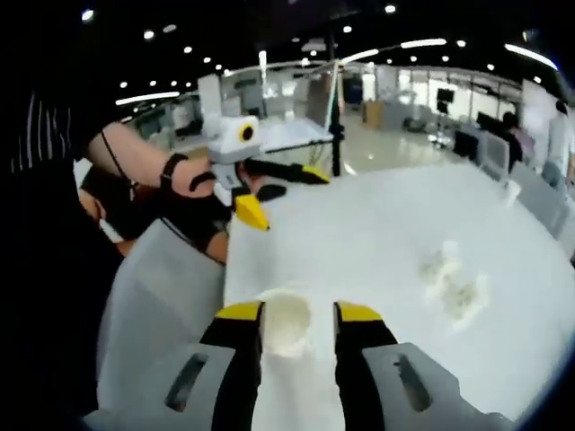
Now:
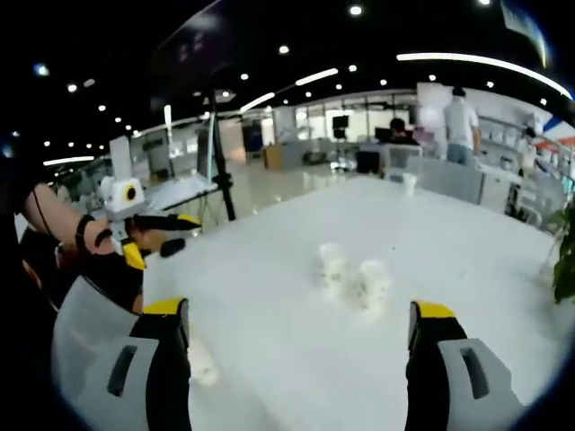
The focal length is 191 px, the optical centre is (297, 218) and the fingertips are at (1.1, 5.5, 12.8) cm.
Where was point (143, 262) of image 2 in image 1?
[263, 220]
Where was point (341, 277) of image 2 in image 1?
[450, 279]
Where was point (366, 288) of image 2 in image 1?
[471, 301]
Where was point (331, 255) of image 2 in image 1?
[450, 254]
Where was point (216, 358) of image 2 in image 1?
[305, 326]
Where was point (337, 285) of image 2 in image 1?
[444, 286]
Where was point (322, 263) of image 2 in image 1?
[437, 258]
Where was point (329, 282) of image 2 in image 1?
[437, 280]
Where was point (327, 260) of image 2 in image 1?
[444, 258]
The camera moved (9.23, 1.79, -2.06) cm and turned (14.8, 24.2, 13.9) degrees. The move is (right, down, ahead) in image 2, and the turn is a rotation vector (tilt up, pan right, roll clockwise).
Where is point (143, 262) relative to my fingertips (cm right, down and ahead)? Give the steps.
Same point in image 1: (263, 220)
Lens distortion: too large to triangulate
Depth: about 17.9 cm
Right of the camera: about -19.6 cm
Down from the camera: about 5.6 cm
From the fingertips = (right, down, depth) - fingertips = (-19.6, 5.6, 17.9) - (1.1, 5.5, 12.8) = (-20.7, 0.1, 5.1) cm
Would the fingertips close on that exact spot? no
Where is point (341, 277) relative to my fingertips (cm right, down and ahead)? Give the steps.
Same point in image 1: (450, 279)
Lens distortion: too large to triangulate
Depth: about 32.1 cm
Right of the camera: about 7.8 cm
Down from the camera: about 10.3 cm
From the fingertips = (right, down, depth) - fingertips = (7.8, 10.3, 32.1) - (1.1, 5.5, 12.8) = (6.7, 4.8, 19.3) cm
Would the fingertips close on that exact spot? no
